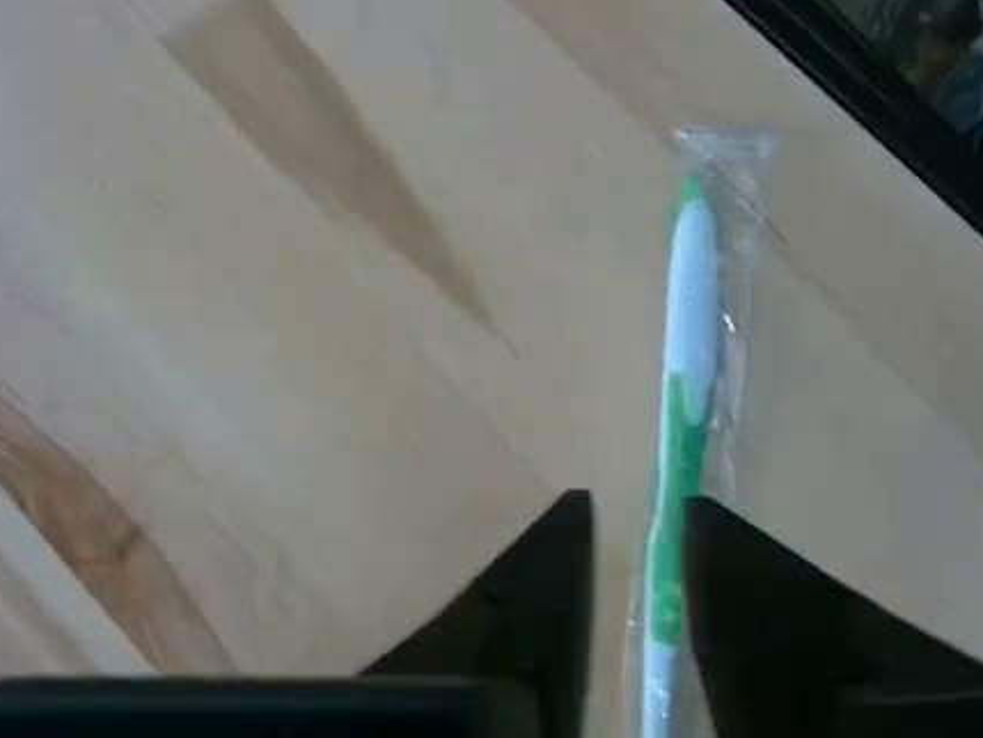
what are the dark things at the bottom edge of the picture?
the gripper's fingers
How far above or below the gripper's pointing line does the green-and-white toothbrush at (686, 338) sit in the in-hand camera?
Target offset 7 millimetres up.
Should the TCP slide left or right to align with the green-and-white toothbrush at (686, 338)?
Right!
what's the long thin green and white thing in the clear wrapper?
a wrapped toothbrush
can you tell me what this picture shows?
a black gripper is over a toothbrush in clear plastic packaging on a light wood-grain surface, with part of a black-edged object in the top right corner.
From the tips of the fingers, how far forward along the approach axis is the green-and-white toothbrush at (686, 338)?
Roughly 92 millimetres ahead of the tips.
